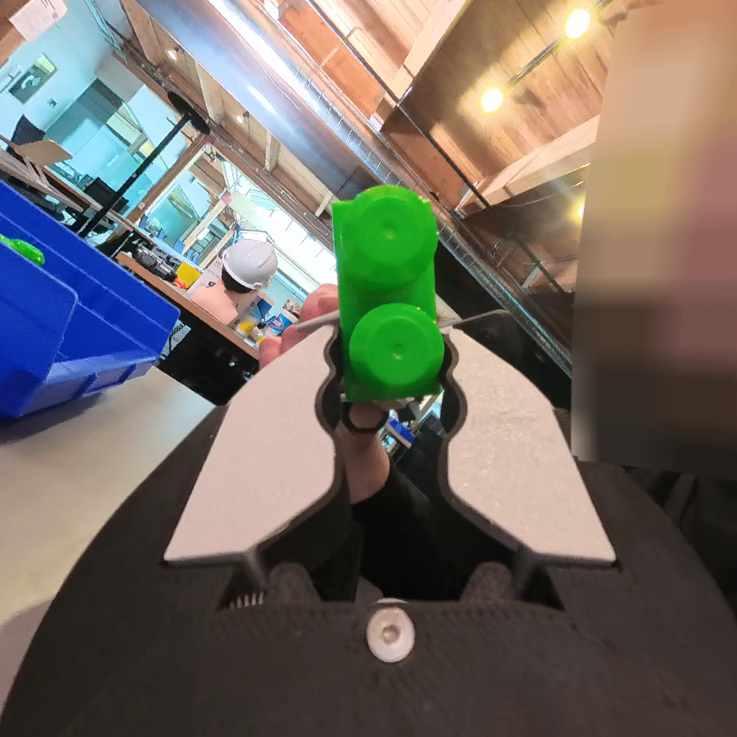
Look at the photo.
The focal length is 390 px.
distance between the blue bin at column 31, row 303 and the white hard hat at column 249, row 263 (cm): 145.4
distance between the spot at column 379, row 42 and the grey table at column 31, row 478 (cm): 443.5
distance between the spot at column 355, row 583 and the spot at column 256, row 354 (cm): 139.0
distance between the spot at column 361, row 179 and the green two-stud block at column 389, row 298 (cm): 461.3
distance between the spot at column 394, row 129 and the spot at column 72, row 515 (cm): 453.9
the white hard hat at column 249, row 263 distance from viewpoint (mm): 1594
